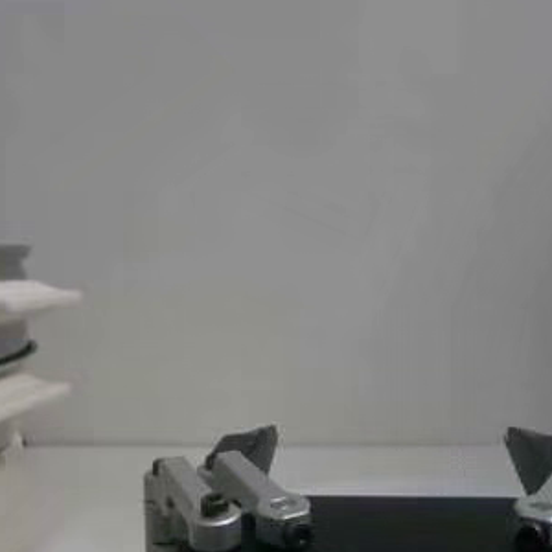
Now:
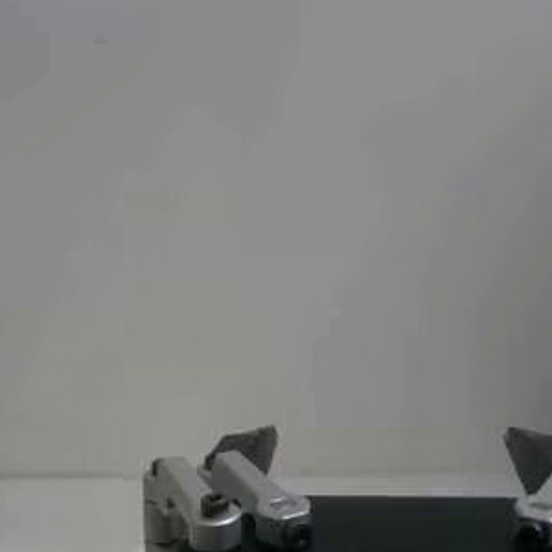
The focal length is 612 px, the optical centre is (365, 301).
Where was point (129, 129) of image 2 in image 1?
[193, 112]
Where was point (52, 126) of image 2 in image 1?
[120, 110]
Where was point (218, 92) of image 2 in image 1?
[277, 74]
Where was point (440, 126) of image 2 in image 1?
[498, 102]
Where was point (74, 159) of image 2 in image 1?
[141, 142]
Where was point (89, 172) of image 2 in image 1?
[155, 154]
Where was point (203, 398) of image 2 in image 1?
[265, 372]
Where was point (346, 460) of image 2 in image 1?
[403, 434]
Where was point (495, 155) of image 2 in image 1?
out of view
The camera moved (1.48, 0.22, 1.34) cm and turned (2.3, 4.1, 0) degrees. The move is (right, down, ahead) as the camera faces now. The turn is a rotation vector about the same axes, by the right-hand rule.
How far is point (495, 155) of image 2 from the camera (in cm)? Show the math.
In image 1: out of view, so can't triangulate
Depth ≈ 68.1 cm
